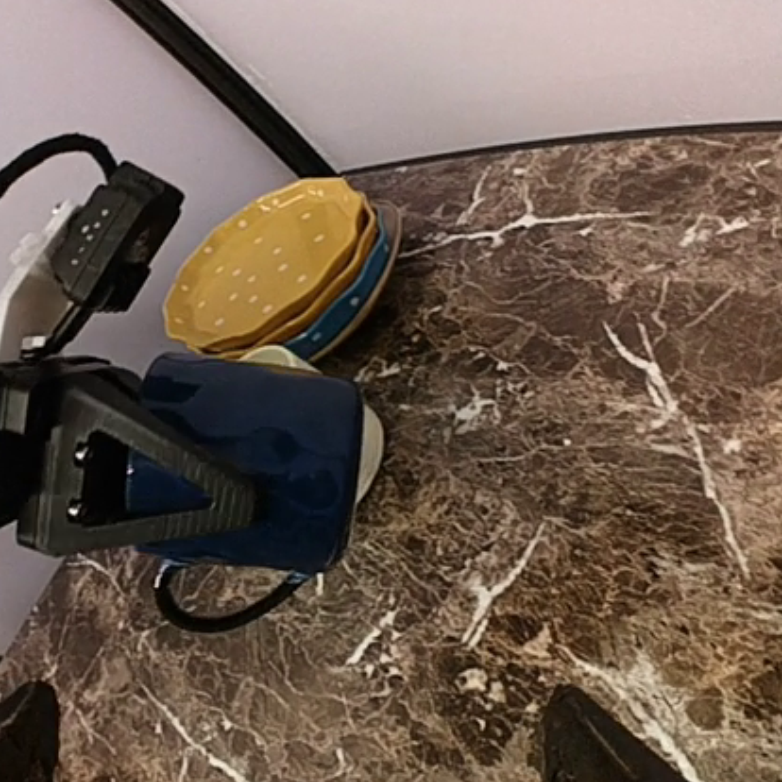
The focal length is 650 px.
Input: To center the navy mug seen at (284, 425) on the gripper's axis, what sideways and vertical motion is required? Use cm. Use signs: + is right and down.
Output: (-0.6, 2.3)
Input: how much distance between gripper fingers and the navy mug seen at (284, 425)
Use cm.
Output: 14.7
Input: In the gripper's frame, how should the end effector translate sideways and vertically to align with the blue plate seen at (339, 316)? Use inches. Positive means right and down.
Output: (1.1, 2.4)
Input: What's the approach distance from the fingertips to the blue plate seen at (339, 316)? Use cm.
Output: 38.3
